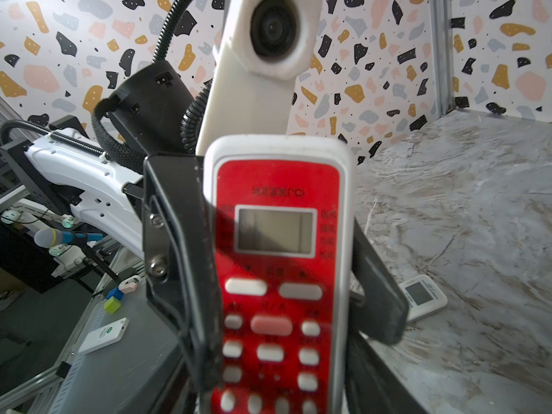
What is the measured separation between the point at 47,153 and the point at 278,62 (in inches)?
12.48

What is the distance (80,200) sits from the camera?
0.343 m

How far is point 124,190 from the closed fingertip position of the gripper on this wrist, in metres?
0.214

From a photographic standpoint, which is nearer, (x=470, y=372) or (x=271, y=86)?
(x=271, y=86)

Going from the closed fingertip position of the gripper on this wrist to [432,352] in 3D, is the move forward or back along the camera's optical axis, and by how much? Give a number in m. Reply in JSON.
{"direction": "forward", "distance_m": 0.206}

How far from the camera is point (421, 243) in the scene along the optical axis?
416 millimetres

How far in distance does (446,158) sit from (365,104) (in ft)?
0.855

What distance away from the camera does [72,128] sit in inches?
12.87

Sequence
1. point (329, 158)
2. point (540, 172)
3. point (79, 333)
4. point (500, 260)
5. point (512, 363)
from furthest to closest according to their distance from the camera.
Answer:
point (79, 333) → point (540, 172) → point (500, 260) → point (512, 363) → point (329, 158)

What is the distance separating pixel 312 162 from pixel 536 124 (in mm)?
708

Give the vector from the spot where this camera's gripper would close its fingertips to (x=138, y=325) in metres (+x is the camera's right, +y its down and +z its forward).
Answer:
(-0.343, 0.229, 0.485)

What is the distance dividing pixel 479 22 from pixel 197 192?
0.787 metres

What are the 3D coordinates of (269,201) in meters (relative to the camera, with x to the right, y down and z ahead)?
(-0.002, -0.002, 0.076)

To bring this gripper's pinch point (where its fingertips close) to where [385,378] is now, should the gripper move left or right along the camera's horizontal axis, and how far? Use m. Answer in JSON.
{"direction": "right", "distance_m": 0.034}

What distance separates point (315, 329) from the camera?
7.8 cm

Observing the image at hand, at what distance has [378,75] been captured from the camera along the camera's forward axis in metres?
0.654

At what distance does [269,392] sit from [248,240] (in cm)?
4.9

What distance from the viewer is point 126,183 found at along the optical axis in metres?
0.238

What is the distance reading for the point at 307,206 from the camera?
0.076 meters

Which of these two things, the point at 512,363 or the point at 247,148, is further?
the point at 512,363

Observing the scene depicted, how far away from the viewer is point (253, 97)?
0.351 ft

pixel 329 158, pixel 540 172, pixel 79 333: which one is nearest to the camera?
pixel 329 158

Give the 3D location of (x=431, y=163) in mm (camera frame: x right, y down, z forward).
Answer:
(366, -97, 554)

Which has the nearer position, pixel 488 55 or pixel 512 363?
pixel 512 363

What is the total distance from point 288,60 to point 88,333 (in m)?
0.852

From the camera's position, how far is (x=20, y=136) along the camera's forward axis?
0.941ft

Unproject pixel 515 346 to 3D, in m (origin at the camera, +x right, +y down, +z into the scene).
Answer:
(0.275, 0.149, 0.273)
